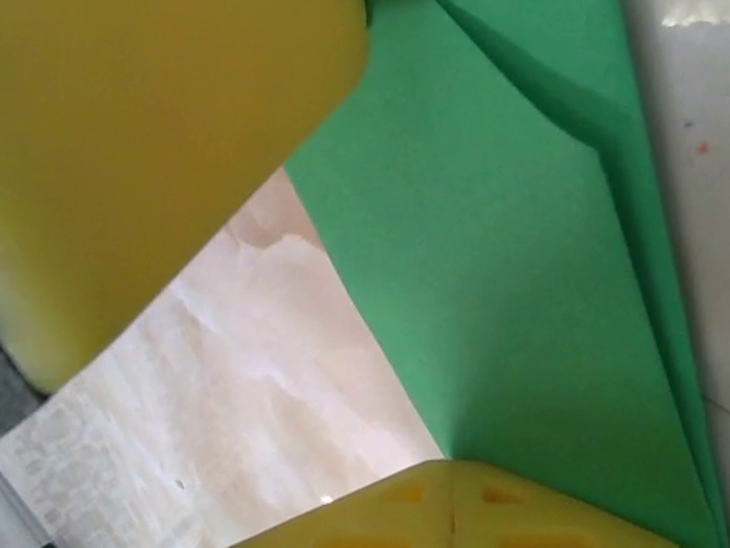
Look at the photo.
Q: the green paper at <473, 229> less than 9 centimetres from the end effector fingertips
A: yes
